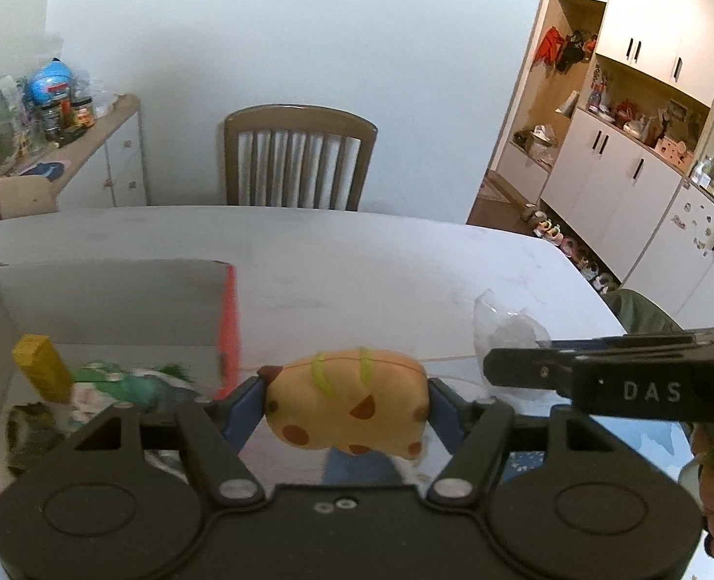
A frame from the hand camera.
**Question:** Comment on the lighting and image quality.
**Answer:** Indoor light, slightly soft and grainy.

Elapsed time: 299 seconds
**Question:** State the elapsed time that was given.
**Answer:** The elapsed time is 299 seconds.

**Question:** closer one? the chair at pixel [298, 157] / the point at pixel [125, 381]
**Answer:** The point at pixel [125, 381].

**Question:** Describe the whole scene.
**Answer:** A black gripper holds a soft-looking orange object with reddish-brown spots and green bands above a pale table. An open box with several items in it is on the left, and a crumpled piece of clear plastic lies on the right. Behind the table are a wooden chair, a pale wall and white cabinets with cluttered shelves.

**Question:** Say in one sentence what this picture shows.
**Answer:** A gripper is holding a spotted orange object over a table in a room with a wooden chair and white cabinets.

